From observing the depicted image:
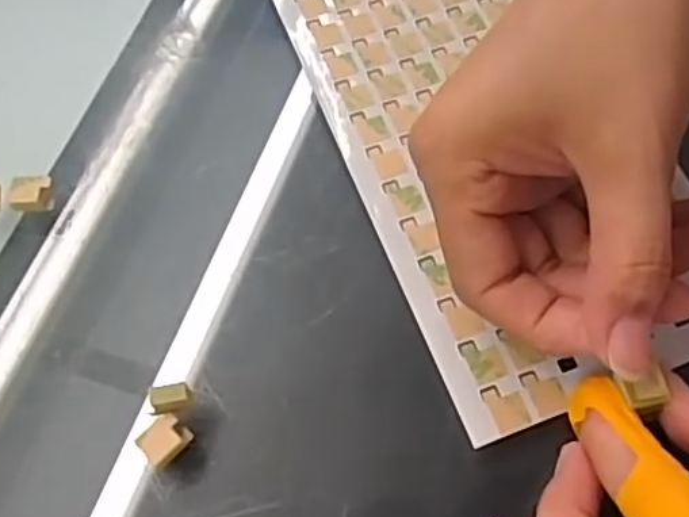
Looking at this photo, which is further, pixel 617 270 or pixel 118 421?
pixel 118 421

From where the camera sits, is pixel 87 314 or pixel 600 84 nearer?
pixel 600 84

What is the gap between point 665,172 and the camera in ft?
0.624

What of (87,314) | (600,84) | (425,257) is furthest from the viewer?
(87,314)

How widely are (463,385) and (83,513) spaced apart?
0.909 m

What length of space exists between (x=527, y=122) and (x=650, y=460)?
8.4cm

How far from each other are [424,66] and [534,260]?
90 millimetres

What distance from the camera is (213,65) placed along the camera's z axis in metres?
0.954

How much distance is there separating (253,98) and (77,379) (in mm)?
416

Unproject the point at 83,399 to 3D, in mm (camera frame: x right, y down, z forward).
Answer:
(-330, 179, 1022)

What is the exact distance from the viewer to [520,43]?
19.6 centimetres

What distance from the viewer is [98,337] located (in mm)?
1025

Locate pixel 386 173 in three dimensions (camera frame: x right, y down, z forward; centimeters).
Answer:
(1.3, -2.7, 26.0)

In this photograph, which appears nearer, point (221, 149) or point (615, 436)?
point (615, 436)

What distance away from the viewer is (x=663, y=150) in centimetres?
18.9

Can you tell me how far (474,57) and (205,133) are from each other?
830 millimetres

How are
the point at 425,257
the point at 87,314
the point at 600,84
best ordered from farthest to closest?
the point at 87,314 → the point at 425,257 → the point at 600,84

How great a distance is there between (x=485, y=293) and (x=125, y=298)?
0.885m

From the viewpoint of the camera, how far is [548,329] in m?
0.206

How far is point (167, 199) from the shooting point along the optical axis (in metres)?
1.020

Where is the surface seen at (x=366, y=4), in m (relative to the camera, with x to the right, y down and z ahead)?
(0.008, -0.092, 0.292)

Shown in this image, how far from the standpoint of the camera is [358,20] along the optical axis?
28.9cm

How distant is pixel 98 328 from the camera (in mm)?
1022
